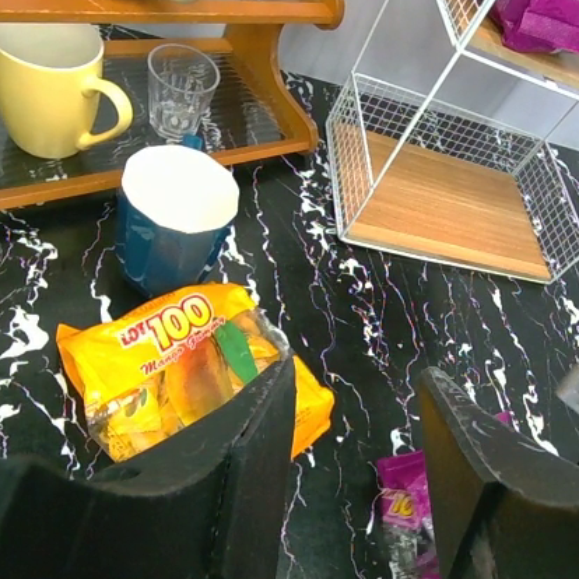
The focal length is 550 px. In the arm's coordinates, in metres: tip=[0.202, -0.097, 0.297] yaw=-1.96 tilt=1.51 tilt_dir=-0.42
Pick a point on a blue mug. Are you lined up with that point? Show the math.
Blue mug: pixel (178, 196)
Going straight down, the gripper lands at: (181, 565)
Offset right in the picture ≈ -0.066 m
Offset up in the picture ≈ 0.216 m
Picture right, in the arm's axes = (cos(yaw), sin(yaw)) = (cos(-1.96), sin(-1.96)) = (-0.379, -0.925)
Picture up, in the arm's axes = (-sin(yaw), cos(yaw)) = (0.925, -0.379)
Move = offset right × picture right + offset up × picture up = -0.066 × (-0.379, -0.925) + 0.216 × (0.925, -0.379) = (0.225, -0.021) m
Target = tip + move = (0.202, -0.097) + (0.225, -0.021) = (0.427, -0.118) m
Length of the move = √(0.225² + (-0.021)²) = 0.226 m
Lined up (within 0.02 m)? 0.226 ≥ 0.02, so no
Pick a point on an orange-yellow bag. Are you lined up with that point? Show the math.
Orange-yellow bag: pixel (150, 371)
Going straight down, the gripper lands at: (181, 565)
Offset right in the picture ≈ -0.052 m
Offset up in the picture ≈ 0.112 m
Picture right, in the arm's axes = (cos(yaw), sin(yaw)) = (cos(-1.96), sin(-1.96)) = (-0.379, -0.925)
Picture up, in the arm's axes = (-sin(yaw), cos(yaw)) = (0.925, -0.379)
Move = offset right × picture right + offset up × picture up = -0.052 × (-0.379, -0.925) + 0.112 × (0.925, -0.379) = (0.123, 0.006) m
Target = tip + move = (0.202, -0.097) + (0.123, 0.006) = (0.325, -0.091) m
Length of the move = √(0.123² + 0.006²) = 0.123 m
Lined up (within 0.02 m)? 0.123 ≥ 0.02, so no
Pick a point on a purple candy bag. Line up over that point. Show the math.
Purple candy bag: pixel (404, 506)
Going straight down, the gripper lands at: (181, 565)
Offset right in the picture ≈ 0.155 m
Offset up in the picture ≈ 0.051 m
Picture right, in the arm's axes = (cos(yaw), sin(yaw)) = (cos(-1.96), sin(-1.96)) = (-0.379, -0.925)
Picture up, in the arm's axes = (-sin(yaw), cos(yaw)) = (0.925, -0.379)
Move = offset right × picture right + offset up × picture up = 0.155 × (-0.379, -0.925) + 0.051 × (0.925, -0.379) = (-0.012, -0.163) m
Target = tip + move = (0.202, -0.097) + (-0.012, -0.163) = (0.190, -0.260) m
Length of the move = √((-0.012)² + (-0.163)²) = 0.163 m
Lined up before the move (within 0.02 m)? 0.163 ≥ 0.02, so no
